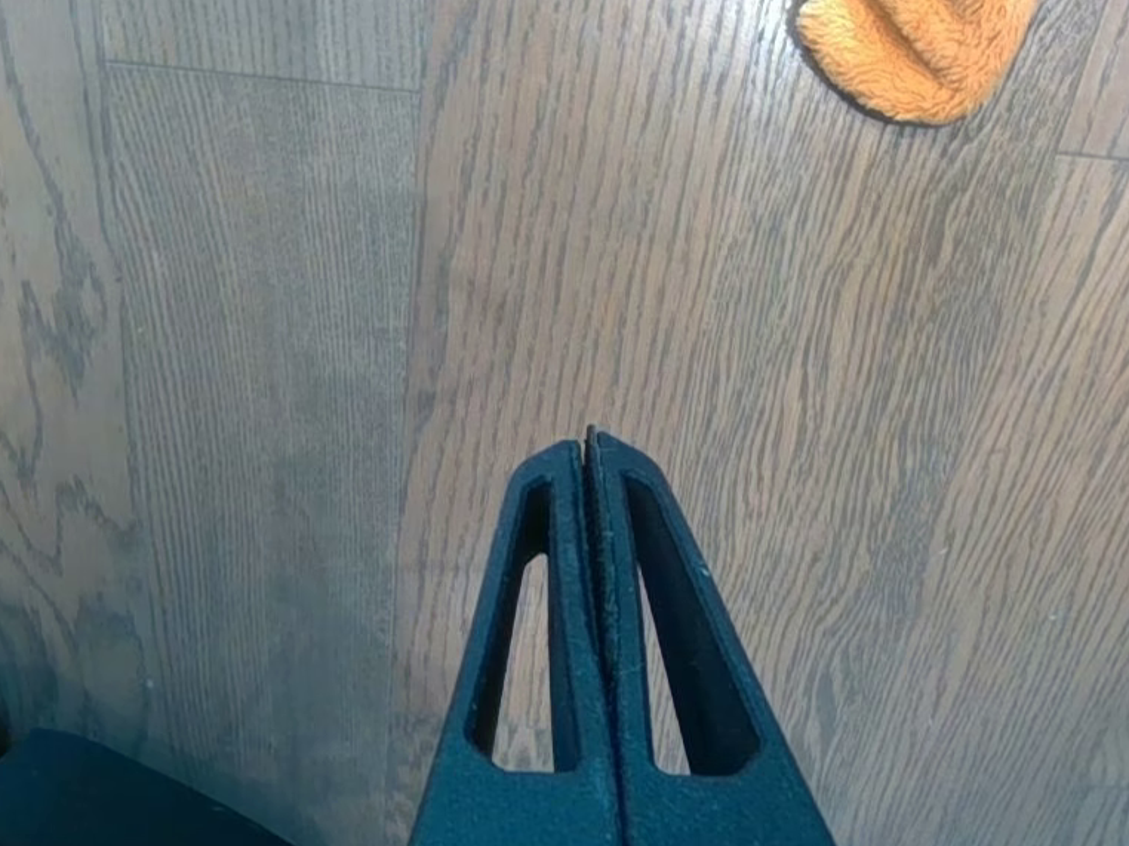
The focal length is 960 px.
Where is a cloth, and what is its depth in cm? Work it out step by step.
Location: (908, 31)
Opposite edges: (808, 47), (1018, 47)
Apparent span = 1018 − 808 = 210 px
True span ≈ 7.0 cm
Distance = focal length × true span / apparent span = 960 × 7.0 / 210 = 32.0 cm
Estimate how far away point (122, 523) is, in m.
0.467
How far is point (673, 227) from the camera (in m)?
0.389
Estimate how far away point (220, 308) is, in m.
0.416
